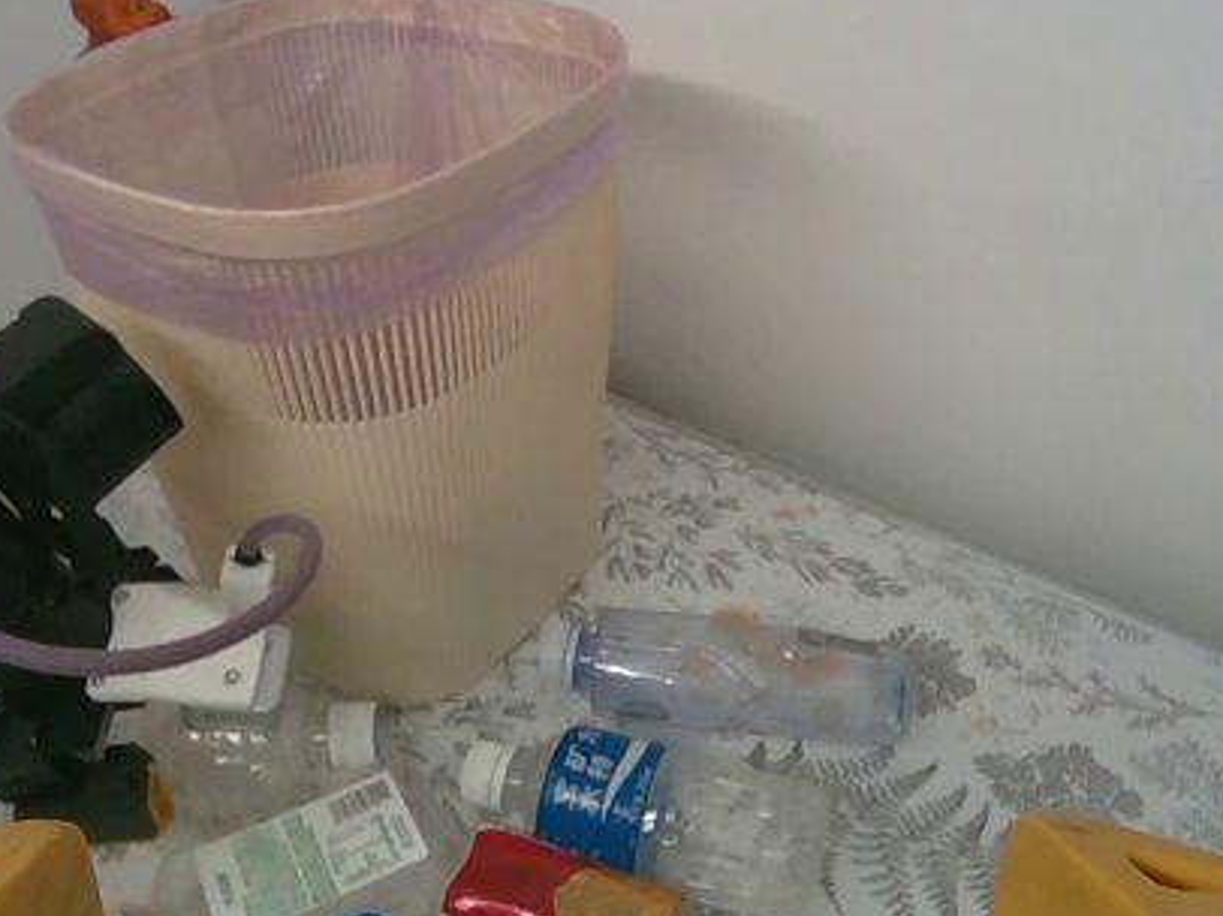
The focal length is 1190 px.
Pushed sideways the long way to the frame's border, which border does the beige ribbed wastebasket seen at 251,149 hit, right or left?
Right.

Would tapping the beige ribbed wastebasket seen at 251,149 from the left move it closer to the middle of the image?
Yes.

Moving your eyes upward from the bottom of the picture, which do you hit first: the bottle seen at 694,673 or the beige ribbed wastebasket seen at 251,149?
The bottle.

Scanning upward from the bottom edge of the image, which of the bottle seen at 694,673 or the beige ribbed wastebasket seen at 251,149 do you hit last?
The beige ribbed wastebasket.

